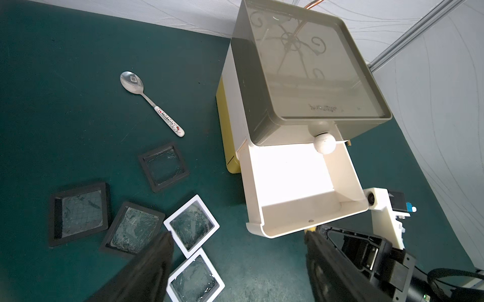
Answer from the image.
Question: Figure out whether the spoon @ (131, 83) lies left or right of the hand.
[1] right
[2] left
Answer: 2

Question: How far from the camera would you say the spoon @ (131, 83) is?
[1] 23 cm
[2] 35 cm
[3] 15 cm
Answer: 2

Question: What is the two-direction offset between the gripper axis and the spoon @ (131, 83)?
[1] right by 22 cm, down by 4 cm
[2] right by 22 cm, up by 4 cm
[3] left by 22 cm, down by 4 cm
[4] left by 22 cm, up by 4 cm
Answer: 4

